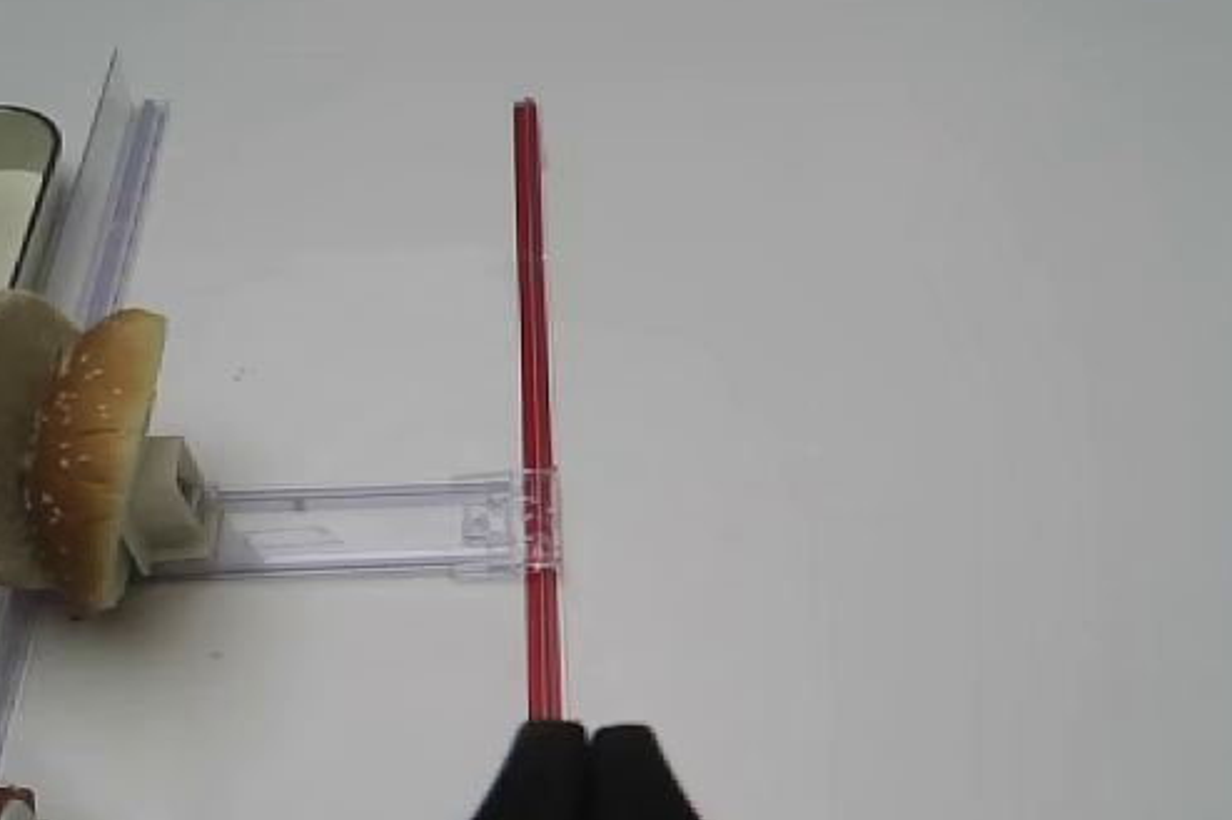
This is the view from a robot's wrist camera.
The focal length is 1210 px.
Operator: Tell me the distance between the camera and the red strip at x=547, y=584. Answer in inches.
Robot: Along the camera's viewing axis, the red strip at x=547, y=584 is 15.6 inches out.
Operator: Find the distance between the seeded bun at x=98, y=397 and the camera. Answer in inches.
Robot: In this image, the depth of the seeded bun at x=98, y=397 is roughly 13.0 inches.
